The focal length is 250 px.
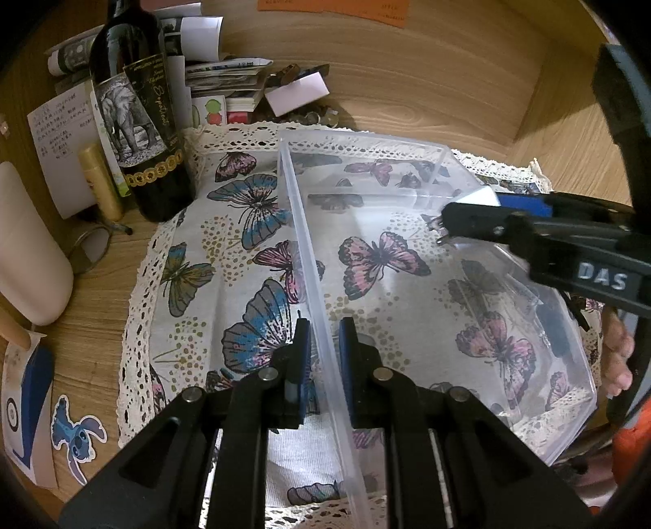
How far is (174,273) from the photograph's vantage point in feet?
0.56

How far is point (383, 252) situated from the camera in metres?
0.21

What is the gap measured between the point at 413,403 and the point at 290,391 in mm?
38

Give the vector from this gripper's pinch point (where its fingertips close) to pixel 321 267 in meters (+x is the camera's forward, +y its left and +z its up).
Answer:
(0.059, 0.002, 0.032)

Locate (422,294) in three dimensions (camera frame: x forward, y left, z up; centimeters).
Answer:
(18.5, -7.6, -2.4)

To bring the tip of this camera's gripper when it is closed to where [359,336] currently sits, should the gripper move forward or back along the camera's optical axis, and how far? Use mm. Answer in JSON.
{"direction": "forward", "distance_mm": 28}

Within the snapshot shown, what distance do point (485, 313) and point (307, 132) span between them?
0.21m

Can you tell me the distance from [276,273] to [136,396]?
0.454 ft

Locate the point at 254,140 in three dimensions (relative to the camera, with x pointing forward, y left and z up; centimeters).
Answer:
(24.5, 7.8, 13.5)

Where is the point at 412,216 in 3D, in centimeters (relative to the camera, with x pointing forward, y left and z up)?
(24.4, -9.0, 4.8)

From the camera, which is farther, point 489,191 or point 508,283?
point 508,283

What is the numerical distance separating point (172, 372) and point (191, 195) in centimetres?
17.4

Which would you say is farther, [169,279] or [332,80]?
[332,80]

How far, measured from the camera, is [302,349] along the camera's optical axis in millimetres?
88

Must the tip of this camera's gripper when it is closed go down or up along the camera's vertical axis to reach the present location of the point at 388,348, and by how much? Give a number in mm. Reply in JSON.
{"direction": "down", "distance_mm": 22}

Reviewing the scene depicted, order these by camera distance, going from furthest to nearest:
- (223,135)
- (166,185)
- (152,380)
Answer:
(223,135) → (166,185) → (152,380)

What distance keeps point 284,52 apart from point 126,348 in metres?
0.38

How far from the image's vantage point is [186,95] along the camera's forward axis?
17.3 cm

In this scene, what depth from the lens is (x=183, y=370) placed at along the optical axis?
0.419 ft

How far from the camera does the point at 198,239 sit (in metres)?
0.19

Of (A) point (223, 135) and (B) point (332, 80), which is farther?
(B) point (332, 80)

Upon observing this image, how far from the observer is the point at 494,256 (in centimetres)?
22.6

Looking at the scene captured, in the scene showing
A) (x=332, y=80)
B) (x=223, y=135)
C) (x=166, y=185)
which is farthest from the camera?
(x=332, y=80)

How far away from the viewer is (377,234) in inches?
8.62

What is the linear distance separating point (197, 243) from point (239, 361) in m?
0.11

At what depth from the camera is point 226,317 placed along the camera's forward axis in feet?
0.51

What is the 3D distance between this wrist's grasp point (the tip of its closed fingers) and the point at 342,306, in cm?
4.3
